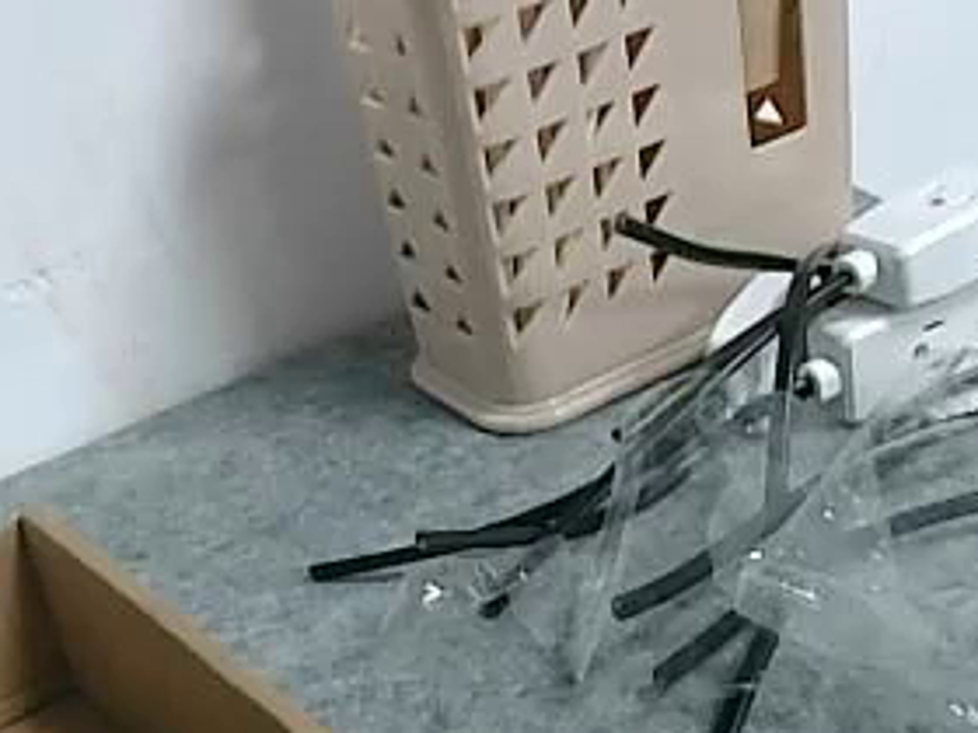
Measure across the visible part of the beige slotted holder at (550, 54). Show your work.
Physical size ~ 14.0 cm
Edges: (371, 147), (842, 47)
Size in pixels = sqrt((842 - 371)**2 + (147 - 47)**2) = 481 px
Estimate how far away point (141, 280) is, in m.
0.499
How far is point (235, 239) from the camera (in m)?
0.512
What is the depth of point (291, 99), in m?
0.505
